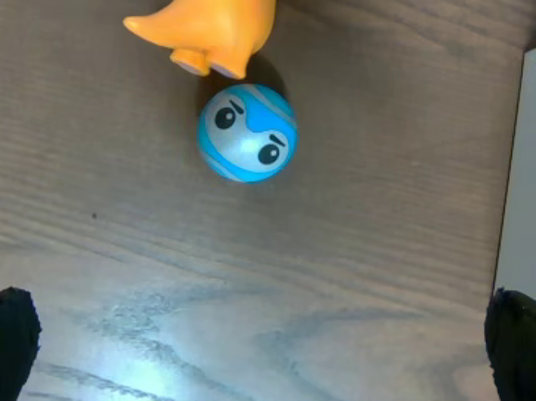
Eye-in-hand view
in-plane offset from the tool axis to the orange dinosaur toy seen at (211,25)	left by 1.0 inches, up by 0.6 inches
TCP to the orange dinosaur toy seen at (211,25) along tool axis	7.9 inches
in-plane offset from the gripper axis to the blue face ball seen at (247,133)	left by 0.2 inches, down by 1.4 inches
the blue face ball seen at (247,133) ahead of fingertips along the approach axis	6.5 inches
